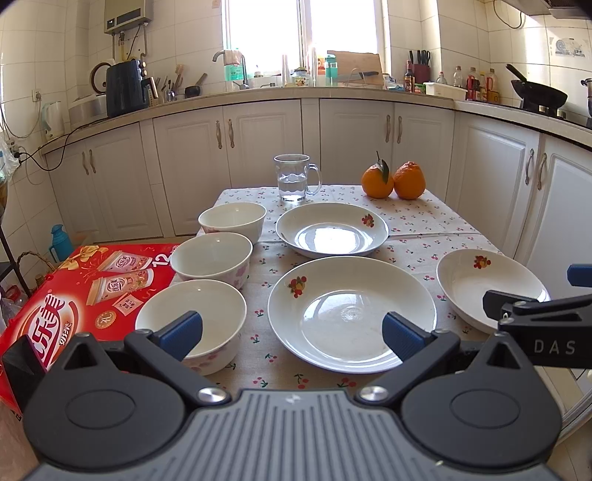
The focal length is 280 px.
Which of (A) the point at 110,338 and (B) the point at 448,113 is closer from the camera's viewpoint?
(A) the point at 110,338

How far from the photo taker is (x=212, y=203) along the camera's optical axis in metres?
1.398

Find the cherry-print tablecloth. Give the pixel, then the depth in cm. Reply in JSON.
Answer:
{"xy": [426, 218], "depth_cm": 53.0}

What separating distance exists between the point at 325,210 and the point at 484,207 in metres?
1.026

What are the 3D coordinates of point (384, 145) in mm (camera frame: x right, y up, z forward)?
(462, 523, 1274)

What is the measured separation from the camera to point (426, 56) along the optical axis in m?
1.321

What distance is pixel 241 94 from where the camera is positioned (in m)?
1.097

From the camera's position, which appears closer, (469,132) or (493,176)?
(493,176)

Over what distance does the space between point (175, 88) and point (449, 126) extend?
1.648 metres

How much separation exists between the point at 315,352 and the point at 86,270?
48.0cm

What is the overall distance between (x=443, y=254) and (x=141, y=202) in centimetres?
147.7

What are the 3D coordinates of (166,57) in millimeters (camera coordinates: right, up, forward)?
(-824, 1245, 1337)

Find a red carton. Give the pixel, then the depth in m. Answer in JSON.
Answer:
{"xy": [74, 289], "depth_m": 0.391}

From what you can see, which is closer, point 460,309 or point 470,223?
point 460,309

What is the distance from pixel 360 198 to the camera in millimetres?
629

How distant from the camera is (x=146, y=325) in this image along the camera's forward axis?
236 millimetres

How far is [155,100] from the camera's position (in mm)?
1223

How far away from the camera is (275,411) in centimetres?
5.2

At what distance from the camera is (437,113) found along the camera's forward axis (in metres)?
1.174
